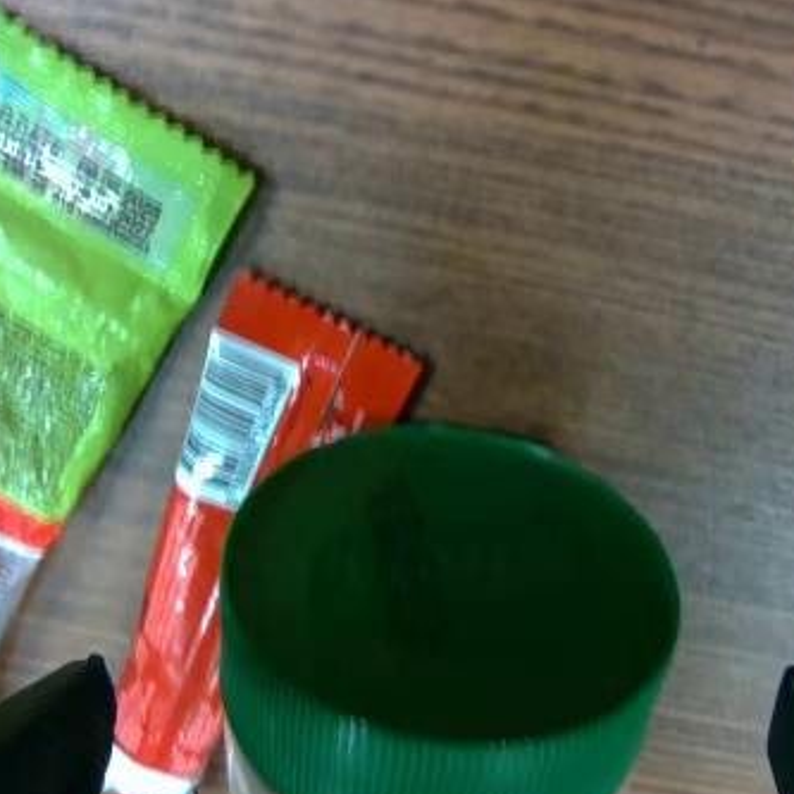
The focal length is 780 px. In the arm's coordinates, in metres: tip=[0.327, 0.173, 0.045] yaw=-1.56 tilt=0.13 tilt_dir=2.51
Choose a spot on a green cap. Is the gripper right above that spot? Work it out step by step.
Green cap: pixel (451, 606)
Where the gripper would land: (439, 701)
Error right in the picture ≈ 0.001 m
Error up in the picture ≈ 0.004 m
Picture right, in the arm's axes = (cos(yaw), sin(yaw)) = (cos(-1.56), sin(-1.56)) = (0.011, -1.000)
Picture up, in the arm's axes = (-sin(yaw), cos(yaw)) = (1.000, 0.011)
Move = error right * picture right + error up * picture up = 0.001 * (0.011, -1.000) + 0.004 * (1.000, 0.011) = (0.004, -0.001) m
Goal = tip + move = (0.327, 0.173) + (0.004, -0.001) = (0.331, 0.172) m
Length of the move = sqrt(0.004^2 + (-0.001)^2) = 0.004 m
Lined up (within 0.02 m)? 0.004 < 0.02, so yes
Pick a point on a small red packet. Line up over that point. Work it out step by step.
Small red packet: pixel (308, 382)
Where the gripper would land: (439, 701)
Error right in the picture ≈ -0.027 m
Error up in the picture ≈ 0.015 m
Picture right, in the arm's axes = (cos(yaw), sin(yaw)) = (cos(-1.56), sin(-1.56)) = (0.011, -1.000)
Picture up, in the arm's axes = (-sin(yaw), cos(yaw)) = (1.000, 0.011)
Move = error right * picture right + error up * picture up = -0.027 * (0.011, -1.000) + 0.015 * (1.000, 0.011) = (0.015, 0.027) m
Goal = tip + move = (0.327, 0.173) + (0.015, 0.027) = (0.342, 0.200) m
Length of the move = sqrt(0.015^2 + 0.027^2) = 0.031 m
Lined up already (within 0.02 m)? 0.031 >= 0.02, so no
